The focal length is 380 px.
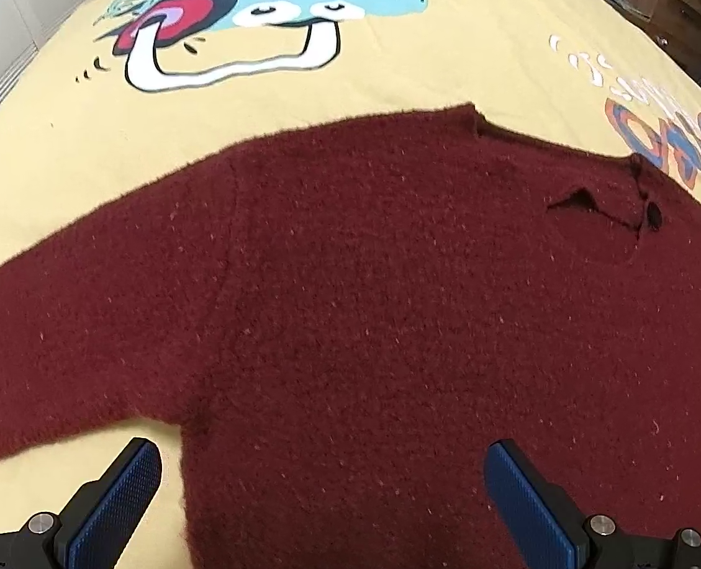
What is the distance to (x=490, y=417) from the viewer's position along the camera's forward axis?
0.561 feet

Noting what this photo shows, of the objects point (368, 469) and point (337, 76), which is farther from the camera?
point (337, 76)

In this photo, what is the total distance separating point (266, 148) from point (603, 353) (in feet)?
0.788

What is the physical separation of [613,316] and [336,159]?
197mm

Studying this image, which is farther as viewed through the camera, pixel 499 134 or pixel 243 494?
pixel 499 134

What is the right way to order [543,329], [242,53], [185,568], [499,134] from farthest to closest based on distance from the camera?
1. [242,53]
2. [499,134]
3. [543,329]
4. [185,568]

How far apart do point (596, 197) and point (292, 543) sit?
0.944 ft

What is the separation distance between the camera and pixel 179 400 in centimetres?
15.4

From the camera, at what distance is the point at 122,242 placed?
207mm

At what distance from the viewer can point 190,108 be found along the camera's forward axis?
28.1cm

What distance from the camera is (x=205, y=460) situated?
0.510 ft

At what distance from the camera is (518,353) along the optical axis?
0.607 ft

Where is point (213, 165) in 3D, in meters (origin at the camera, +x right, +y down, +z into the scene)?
(-0.086, -0.079, 0.229)

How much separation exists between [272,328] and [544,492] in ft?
0.463

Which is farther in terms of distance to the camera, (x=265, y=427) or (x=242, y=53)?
(x=242, y=53)

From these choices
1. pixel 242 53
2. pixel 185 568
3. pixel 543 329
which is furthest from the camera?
pixel 242 53

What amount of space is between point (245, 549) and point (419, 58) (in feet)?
1.297

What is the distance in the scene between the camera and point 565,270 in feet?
0.681

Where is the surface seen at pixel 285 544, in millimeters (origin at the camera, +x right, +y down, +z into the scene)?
(-27, 116, 142)

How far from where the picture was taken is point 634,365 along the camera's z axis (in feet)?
0.602

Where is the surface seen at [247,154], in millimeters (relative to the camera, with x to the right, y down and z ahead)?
(-64, -85, 231)

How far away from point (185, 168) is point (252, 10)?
0.988 feet

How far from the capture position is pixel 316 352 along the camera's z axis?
0.180 metres
